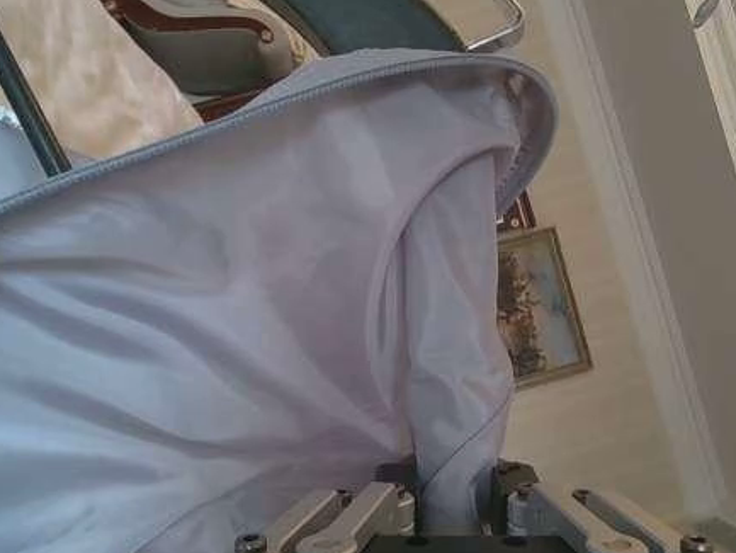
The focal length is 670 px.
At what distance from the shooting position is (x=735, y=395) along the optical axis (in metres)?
3.135

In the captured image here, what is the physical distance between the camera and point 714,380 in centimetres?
329.0

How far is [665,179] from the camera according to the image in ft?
10.703

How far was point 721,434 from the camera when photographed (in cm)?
337.0

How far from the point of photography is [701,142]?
286.4cm

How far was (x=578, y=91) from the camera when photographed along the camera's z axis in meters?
3.693

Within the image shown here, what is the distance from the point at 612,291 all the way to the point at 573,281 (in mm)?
230

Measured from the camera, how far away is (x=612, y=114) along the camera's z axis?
364.0 centimetres

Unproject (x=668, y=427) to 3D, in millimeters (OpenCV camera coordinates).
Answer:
(1680, 843, 3543)

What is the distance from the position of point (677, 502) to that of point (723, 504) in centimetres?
24.4

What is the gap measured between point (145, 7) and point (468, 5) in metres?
1.720

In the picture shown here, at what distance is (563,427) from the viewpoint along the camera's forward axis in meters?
3.545

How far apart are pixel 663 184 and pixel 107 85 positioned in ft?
9.719

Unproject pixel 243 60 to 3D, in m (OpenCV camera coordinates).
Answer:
(-0.566, -0.993, 3.190)

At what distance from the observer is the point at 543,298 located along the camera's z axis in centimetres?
358.9

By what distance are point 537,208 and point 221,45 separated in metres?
1.798

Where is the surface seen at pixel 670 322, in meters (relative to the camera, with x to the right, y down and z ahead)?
(1.681, 0.253, 3.565)
